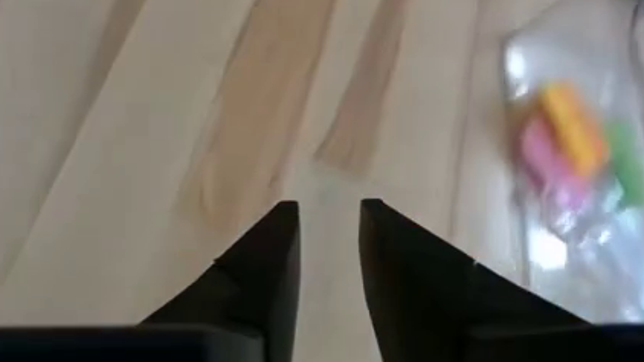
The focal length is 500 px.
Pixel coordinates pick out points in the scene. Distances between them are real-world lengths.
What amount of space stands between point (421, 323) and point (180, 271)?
141 mm

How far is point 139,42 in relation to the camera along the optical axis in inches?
7.92

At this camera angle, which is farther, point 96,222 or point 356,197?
point 356,197

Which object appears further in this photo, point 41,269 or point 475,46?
point 475,46

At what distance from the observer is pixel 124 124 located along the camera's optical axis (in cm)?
19.2

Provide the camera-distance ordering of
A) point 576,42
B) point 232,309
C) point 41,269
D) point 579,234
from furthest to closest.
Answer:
point 576,42 > point 579,234 > point 41,269 > point 232,309

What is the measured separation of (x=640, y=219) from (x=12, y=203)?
0.39 metres

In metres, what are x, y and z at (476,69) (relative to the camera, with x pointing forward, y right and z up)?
(0.309, 0.096, 0.069)

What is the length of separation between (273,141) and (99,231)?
0.08 m

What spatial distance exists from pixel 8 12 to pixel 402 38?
196 millimetres

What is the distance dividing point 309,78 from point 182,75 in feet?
0.21

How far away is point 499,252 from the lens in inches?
11.26

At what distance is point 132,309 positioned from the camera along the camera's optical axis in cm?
18.2

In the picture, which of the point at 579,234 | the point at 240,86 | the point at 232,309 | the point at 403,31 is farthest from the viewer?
the point at 579,234

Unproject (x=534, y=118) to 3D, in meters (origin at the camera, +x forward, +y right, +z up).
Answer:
(0.317, 0.133, 0.040)

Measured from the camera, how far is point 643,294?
0.34 meters

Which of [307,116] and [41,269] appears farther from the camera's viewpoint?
[307,116]

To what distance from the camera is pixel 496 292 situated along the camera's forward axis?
68mm

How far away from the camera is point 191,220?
199 mm

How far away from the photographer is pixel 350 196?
242mm

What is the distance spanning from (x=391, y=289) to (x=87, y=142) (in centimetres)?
14.5

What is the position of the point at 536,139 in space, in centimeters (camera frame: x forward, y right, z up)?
(31.2, 13.2, 2.6)

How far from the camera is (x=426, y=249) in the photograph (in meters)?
0.08
